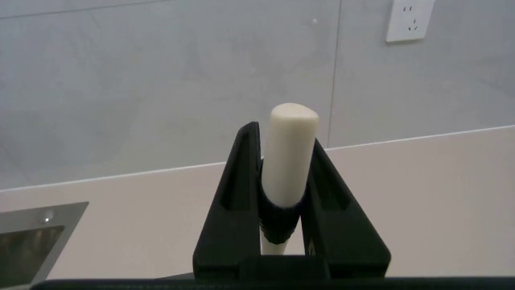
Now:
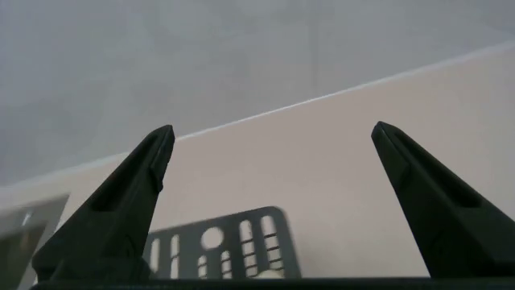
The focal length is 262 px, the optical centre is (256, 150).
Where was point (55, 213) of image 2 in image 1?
[73, 217]
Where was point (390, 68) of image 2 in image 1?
[400, 130]
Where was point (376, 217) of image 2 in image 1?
hidden
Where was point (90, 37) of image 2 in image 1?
[136, 70]
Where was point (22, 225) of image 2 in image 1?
[43, 223]
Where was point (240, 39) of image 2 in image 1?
[265, 88]
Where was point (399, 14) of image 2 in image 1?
[412, 84]
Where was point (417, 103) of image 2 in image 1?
[421, 167]
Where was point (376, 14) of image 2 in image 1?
[390, 82]
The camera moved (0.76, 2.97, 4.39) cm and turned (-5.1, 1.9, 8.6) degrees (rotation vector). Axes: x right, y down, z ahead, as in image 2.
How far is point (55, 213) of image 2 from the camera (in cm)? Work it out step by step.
In image 1: (73, 217)
Lens distortion: small
Corrected for the turn = (73, 217) rotated by (5.1, -1.9, -8.6) degrees = (75, 221)
Parallax in x = 75 − 55 = 20 px
Pixels from centre = 75 − 256 = -181 px
Depth = (focal length × move right − pixels from centre × move ahead) ÷ parallax = (262 × 0.76 − (-181) × 4.39) ÷ 20 = (199.12 − (-794.59)) ÷ 20 = 993.71 ÷ 20 = 49.7 cm
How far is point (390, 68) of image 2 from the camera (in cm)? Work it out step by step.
In image 1: (400, 130)
Lens distortion: small
Corrected for the turn = (400, 130) rotated by (5.1, -1.9, -8.6) degrees = (385, 86)
Parallax in y = 86 − 68 = 18 px
Pixels from centre = 86 − 150 = -64 px
Depth = (focal length × move down − pixels from centre × move ahead) ÷ parallax = (262 × 2.97 − (-64) × 4.39) ÷ 18 = (778.14 − (-280.96)) ÷ 18 = 1059.1 ÷ 18 = 58.8 cm
